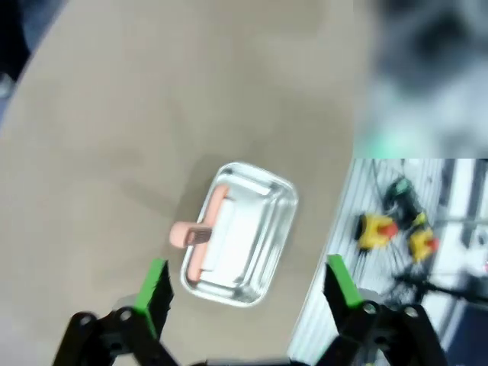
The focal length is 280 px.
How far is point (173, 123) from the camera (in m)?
0.40
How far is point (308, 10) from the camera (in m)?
0.47
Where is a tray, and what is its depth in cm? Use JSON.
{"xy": [246, 244], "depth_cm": 43.1}
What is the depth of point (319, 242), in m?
0.48
